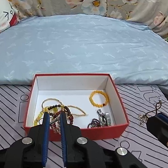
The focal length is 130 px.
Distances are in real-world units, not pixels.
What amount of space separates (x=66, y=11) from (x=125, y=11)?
1.763 feet

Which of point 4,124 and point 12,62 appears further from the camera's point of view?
point 12,62

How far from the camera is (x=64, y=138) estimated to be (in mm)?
82

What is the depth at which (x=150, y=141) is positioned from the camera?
11.81 inches

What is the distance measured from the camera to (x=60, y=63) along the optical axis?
18.41 inches

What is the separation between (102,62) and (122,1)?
2.659 feet

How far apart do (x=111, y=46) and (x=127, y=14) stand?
0.656 metres

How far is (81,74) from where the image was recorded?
388mm

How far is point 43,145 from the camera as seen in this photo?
7.4cm

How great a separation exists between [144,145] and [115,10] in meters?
1.091

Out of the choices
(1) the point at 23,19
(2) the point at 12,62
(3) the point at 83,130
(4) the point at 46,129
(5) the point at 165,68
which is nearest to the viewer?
(4) the point at 46,129

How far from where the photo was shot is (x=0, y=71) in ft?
1.284

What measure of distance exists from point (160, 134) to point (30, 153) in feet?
0.384

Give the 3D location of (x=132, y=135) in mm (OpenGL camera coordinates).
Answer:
(137, -134, -312)

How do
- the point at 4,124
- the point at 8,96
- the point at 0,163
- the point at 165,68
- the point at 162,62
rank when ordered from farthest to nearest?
the point at 162,62, the point at 165,68, the point at 8,96, the point at 4,124, the point at 0,163

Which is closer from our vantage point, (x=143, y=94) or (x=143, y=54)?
(x=143, y=94)

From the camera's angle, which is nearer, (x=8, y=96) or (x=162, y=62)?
(x=8, y=96)

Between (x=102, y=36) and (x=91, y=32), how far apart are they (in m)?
0.080

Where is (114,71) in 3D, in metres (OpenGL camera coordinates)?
(0.112, 0.045, -0.466)

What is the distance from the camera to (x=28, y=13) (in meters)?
0.915

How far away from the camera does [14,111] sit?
323 millimetres

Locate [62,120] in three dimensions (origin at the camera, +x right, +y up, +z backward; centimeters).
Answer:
(-1.7, -3.0, -10.4)

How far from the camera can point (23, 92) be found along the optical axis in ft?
1.247
